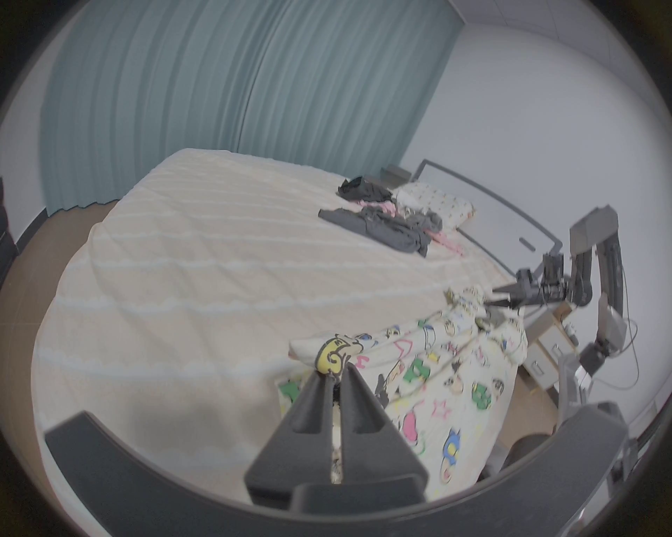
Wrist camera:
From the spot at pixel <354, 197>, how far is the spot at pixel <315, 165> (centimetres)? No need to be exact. approx 98 cm
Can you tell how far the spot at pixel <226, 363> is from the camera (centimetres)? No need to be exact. Around 14 cm.
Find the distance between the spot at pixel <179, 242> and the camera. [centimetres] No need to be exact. Somewhere near 23 cm.
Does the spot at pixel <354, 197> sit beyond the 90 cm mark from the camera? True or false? false
